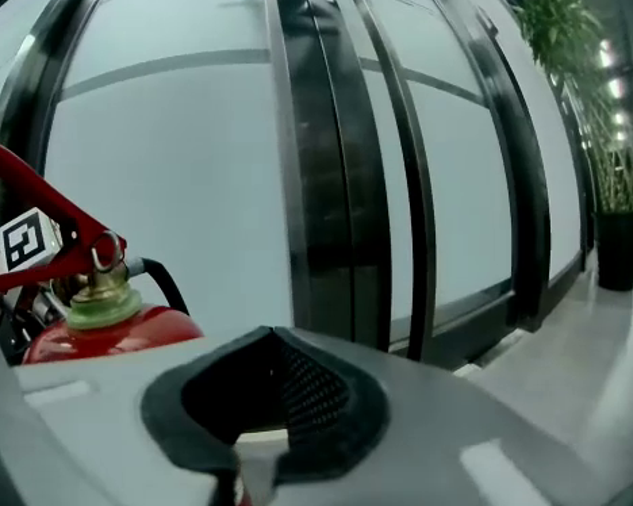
Could you check if the surface at (292,126) is closer to the camera than 0.14 m?
Answer: no
Is the surface at (401,314) or the surface at (291,211) the nearer one?
Answer: The surface at (291,211) is closest.
how far away is the surface at (306,263) from the camera in this shot
Answer: It's about 0.298 m away.
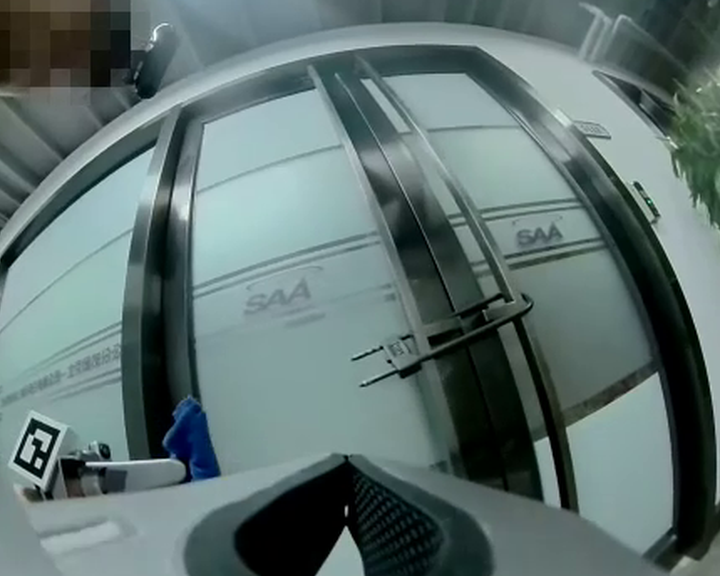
Could you check if the surface at (191,268) is closer to the camera than 0.9 m?
Answer: yes
Is the surface at (488,432) or the surface at (210,377) the nearer one?
Answer: The surface at (488,432) is closest.
how far away is the surface at (355,174) from the camera in this shot
Answer: It's about 0.836 m away.
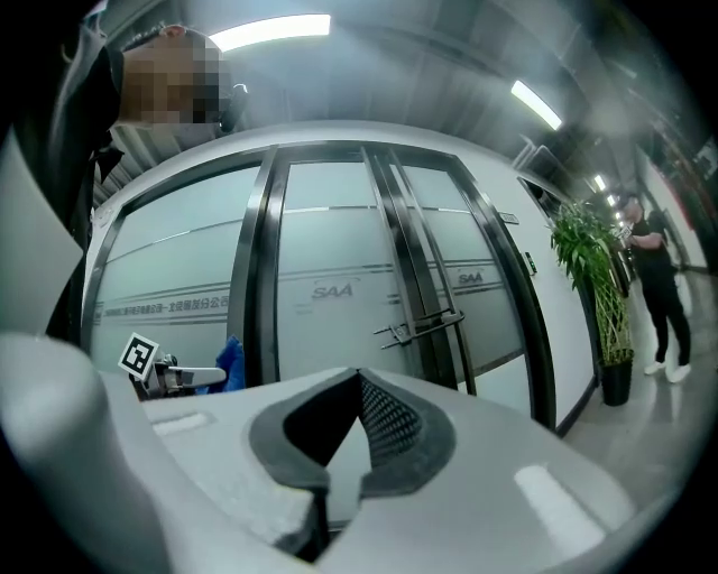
Could you check if the surface at (239,339) is closer to the camera than 1.3 m?
Answer: yes
Is the surface at (305,262) or the surface at (467,248) the nearer one?
Answer: The surface at (305,262) is closest.
how far away is the surface at (273,207) from the camera in this shot
Answer: It's about 0.922 m away.
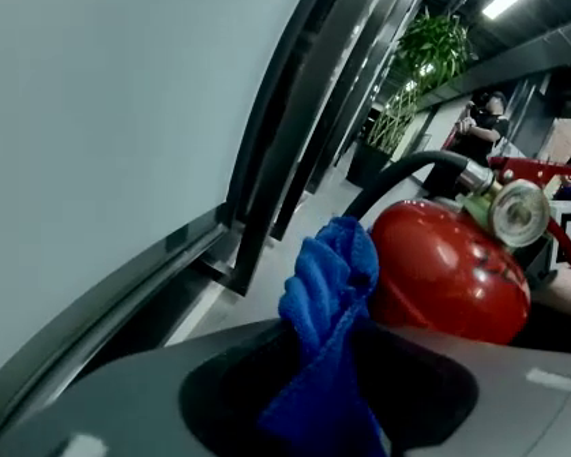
Could you check if the surface at (320,41) is closer to the camera than 0.09 m?
Answer: no
Is the surface at (301,278) or the surface at (181,314) the nearer one?
Answer: The surface at (301,278) is closest.
how far away is the surface at (447,52) from the camera in this shot
Answer: It's about 0.989 m away.
